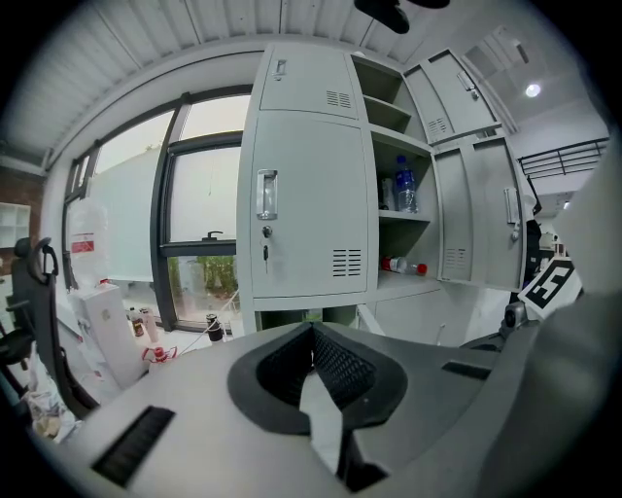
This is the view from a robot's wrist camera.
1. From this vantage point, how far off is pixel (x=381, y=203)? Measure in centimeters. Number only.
56
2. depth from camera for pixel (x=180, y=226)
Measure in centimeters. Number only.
91
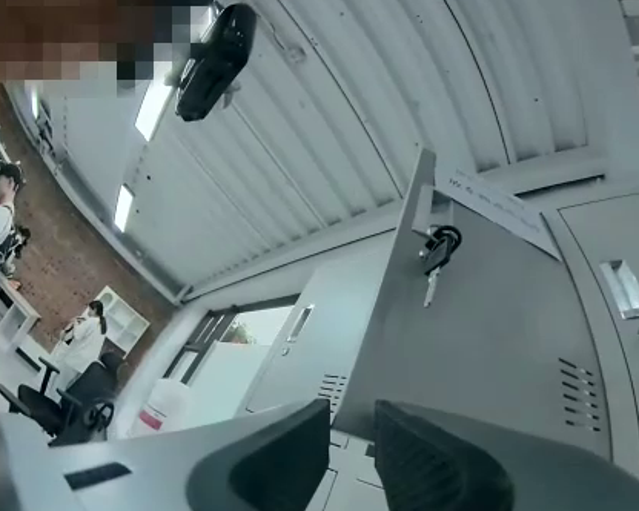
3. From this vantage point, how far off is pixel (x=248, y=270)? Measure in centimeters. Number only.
265
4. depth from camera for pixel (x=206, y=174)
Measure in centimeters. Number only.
215
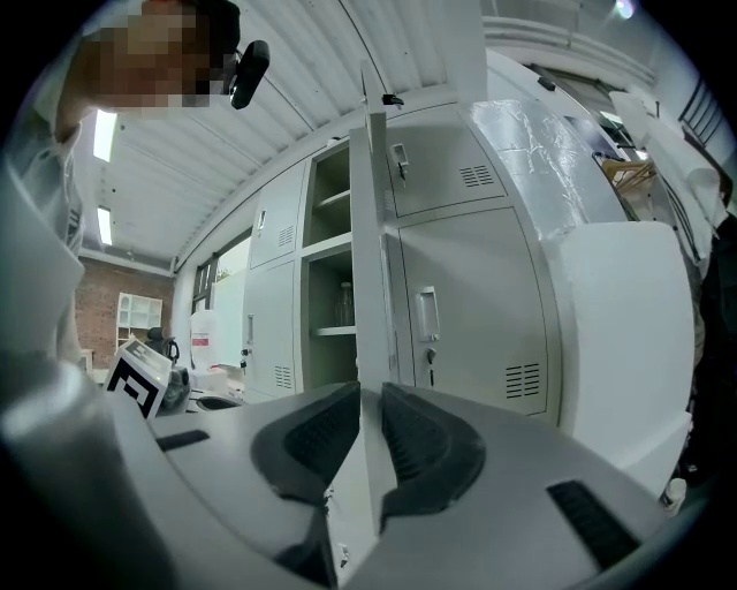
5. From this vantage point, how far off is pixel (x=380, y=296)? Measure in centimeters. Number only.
12
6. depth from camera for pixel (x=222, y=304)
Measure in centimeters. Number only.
211
